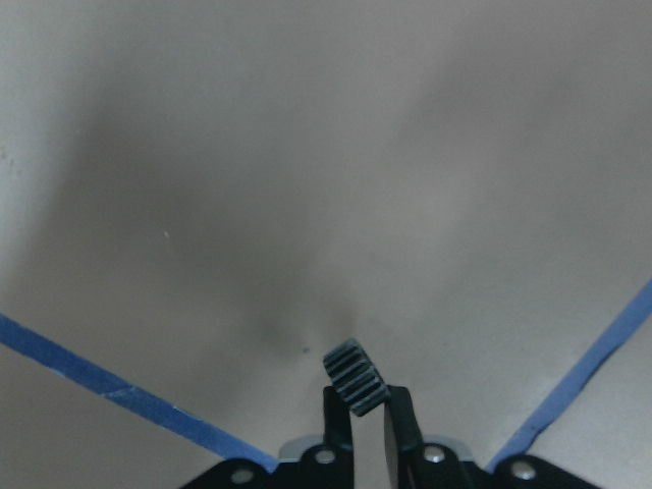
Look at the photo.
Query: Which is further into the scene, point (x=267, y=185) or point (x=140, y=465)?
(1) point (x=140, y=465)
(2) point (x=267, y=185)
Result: 1
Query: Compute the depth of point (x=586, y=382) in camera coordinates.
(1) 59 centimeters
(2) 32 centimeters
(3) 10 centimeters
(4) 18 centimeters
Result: 4
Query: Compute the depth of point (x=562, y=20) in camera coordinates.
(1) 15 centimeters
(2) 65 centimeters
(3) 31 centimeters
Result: 1
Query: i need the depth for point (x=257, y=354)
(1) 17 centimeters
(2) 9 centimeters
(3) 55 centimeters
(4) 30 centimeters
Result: 1
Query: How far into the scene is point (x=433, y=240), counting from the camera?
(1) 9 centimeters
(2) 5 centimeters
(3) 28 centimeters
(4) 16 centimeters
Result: 4
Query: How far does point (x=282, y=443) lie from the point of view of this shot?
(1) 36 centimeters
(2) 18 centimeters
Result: 2
